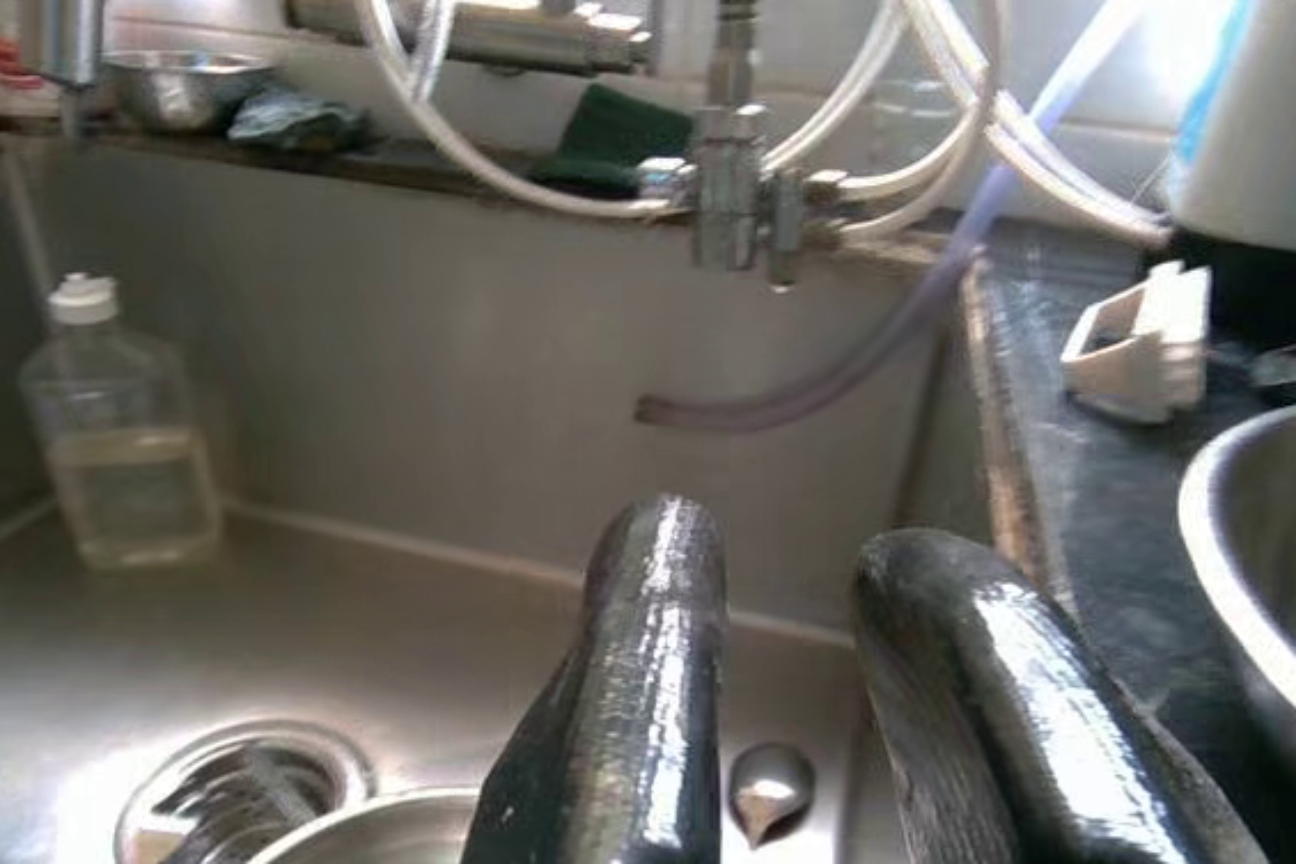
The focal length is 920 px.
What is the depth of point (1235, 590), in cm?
11.5
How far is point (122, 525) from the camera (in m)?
0.533
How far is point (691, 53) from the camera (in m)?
0.442
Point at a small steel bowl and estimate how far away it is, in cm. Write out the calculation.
Position in the image: (168, 90)
Opposite edges: (113, 91), (253, 91)
Size in pixels = 253 - 113 = 140 px
Actual size ≈ 7.5 cm
Distance from the camera = focal length * actual size / size in pixels = 920 * 7.5 / 140 = 49.3 cm
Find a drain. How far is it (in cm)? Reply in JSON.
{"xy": [251, 782], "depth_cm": 42.4}
